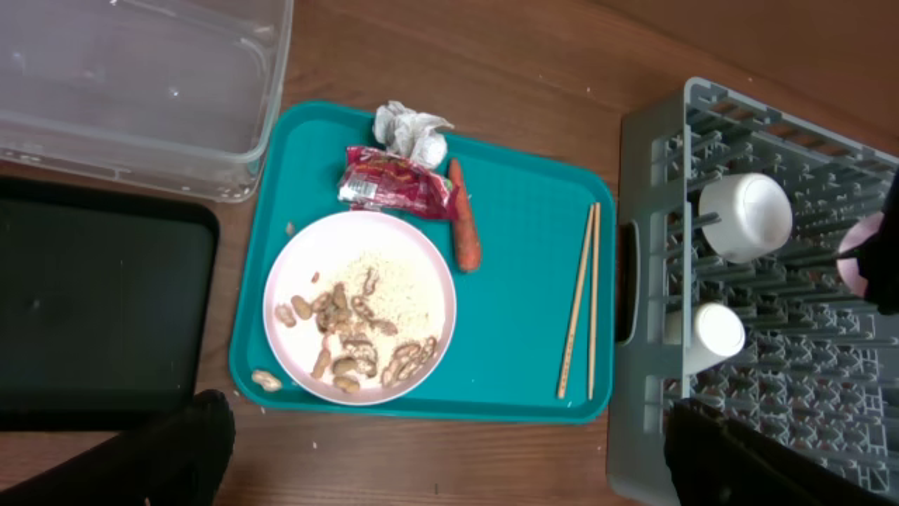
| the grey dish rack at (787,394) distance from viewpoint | 24.8 inches |
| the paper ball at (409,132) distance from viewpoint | 17.7 inches |
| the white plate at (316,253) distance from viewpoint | 17.5 inches |
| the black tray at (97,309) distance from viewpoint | 15.1 inches |
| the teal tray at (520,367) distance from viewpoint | 20.1 inches |
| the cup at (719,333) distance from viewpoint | 18.7 inches |
